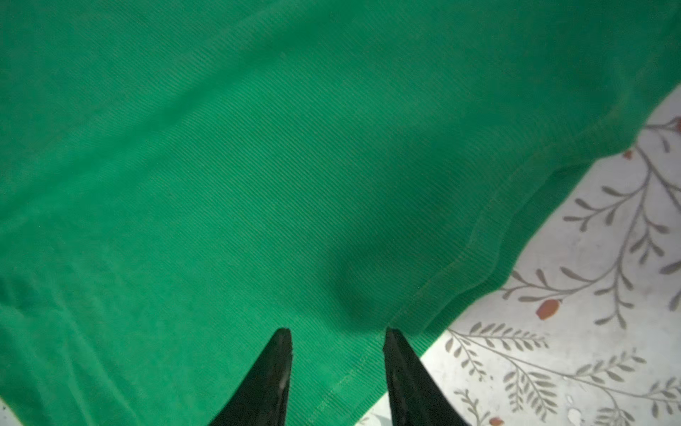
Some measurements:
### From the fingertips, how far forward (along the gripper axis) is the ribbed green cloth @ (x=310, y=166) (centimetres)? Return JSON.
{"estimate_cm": 5.0}

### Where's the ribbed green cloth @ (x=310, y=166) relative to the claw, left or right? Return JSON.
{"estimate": "left"}

